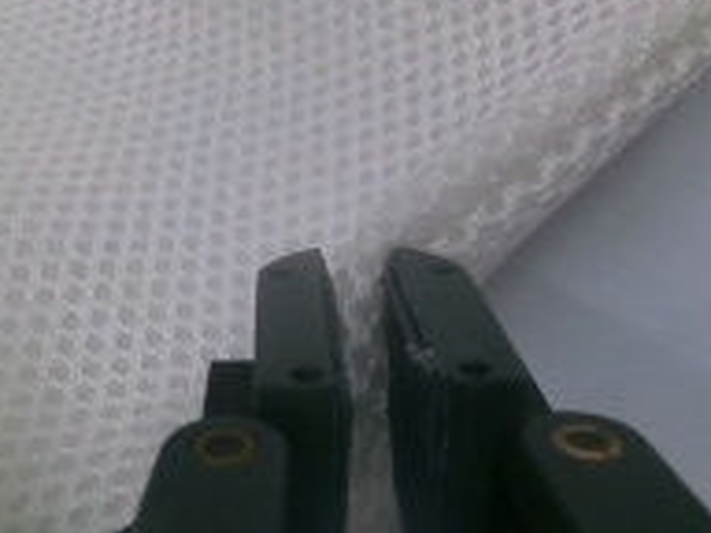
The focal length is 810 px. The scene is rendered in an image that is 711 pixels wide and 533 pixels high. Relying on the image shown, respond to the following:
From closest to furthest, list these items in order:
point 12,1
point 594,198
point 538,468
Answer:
1. point 538,468
2. point 594,198
3. point 12,1

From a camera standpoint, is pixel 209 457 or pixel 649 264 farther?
pixel 649 264

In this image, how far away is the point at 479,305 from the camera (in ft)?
0.290

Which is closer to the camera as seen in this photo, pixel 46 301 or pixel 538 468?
pixel 538 468

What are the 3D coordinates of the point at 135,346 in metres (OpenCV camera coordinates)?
(-0.028, 0.010, 0.101)

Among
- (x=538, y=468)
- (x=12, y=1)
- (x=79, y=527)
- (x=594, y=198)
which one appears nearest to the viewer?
(x=538, y=468)

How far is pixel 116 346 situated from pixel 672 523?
0.068 meters

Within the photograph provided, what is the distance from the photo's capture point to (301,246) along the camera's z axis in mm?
113

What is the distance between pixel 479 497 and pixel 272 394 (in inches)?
0.85

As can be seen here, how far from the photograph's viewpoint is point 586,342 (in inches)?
4.79

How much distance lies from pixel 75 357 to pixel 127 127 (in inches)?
1.86

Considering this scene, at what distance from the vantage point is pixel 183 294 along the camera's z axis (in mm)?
108

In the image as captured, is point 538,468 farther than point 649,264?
No

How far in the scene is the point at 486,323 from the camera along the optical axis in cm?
8.5

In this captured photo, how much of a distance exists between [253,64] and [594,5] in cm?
5.7

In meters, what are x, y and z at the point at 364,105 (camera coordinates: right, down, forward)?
(0.001, -0.025, 0.128)

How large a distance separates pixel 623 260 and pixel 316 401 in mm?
70

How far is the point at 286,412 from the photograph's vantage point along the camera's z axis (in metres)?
0.075

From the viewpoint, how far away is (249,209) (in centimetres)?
11.8

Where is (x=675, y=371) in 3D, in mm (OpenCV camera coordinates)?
(45, 15, 119)

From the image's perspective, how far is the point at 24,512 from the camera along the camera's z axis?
9.1 centimetres

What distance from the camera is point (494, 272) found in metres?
0.111
